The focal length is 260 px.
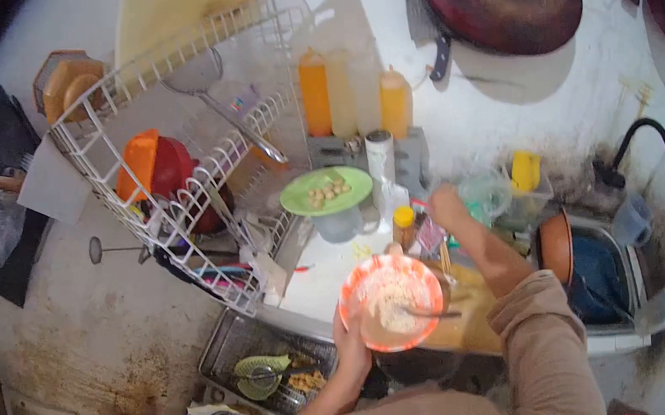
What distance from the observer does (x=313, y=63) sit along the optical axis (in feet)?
1.758

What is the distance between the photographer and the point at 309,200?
0.565m

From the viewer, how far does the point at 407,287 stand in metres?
0.494

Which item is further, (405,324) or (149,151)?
(405,324)

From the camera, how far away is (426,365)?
0.905m

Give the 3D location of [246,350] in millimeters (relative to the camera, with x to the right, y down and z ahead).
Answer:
(-298, 466, 733)

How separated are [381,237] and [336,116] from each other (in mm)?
333

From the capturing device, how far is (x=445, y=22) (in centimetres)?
37.8

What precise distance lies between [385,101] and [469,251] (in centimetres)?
37.5

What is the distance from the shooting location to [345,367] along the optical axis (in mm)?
347

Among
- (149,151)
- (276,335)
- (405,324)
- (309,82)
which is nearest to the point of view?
(149,151)

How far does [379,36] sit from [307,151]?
14.31 inches

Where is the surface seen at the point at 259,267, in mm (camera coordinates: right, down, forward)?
(-161, 128, 540)

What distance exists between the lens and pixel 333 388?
0.338m

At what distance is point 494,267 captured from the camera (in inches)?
12.97

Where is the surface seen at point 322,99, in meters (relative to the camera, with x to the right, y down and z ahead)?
(-0.026, -0.266, 0.599)

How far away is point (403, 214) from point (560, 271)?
458 millimetres

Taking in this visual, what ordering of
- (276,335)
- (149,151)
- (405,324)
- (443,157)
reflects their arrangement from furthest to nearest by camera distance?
(276,335) > (443,157) > (405,324) > (149,151)

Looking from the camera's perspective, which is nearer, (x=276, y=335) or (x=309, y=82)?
(x=309, y=82)

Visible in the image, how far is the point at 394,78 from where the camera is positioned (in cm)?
50.7

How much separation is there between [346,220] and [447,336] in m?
0.346

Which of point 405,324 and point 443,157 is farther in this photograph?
point 443,157

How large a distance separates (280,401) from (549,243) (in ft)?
2.856
